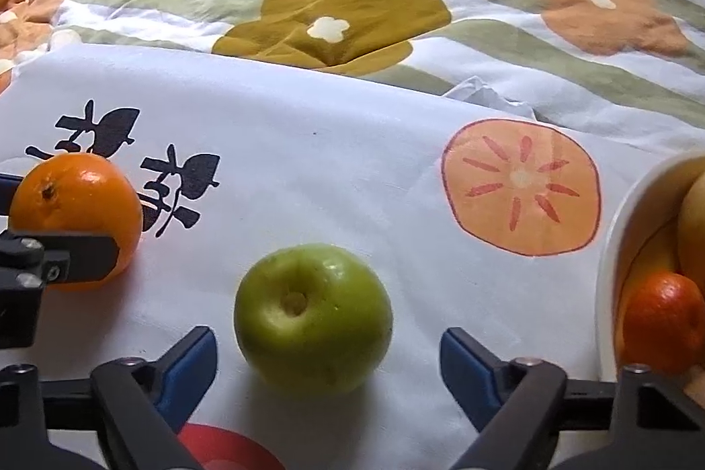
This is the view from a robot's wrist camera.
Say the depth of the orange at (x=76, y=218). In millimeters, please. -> 178
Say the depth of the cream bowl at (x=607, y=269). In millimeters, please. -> 160
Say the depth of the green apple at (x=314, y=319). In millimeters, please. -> 147
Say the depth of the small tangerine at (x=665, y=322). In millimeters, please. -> 146
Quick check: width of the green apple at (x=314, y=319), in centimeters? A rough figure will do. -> 5
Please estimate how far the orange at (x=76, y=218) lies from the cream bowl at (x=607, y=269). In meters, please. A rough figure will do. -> 0.20
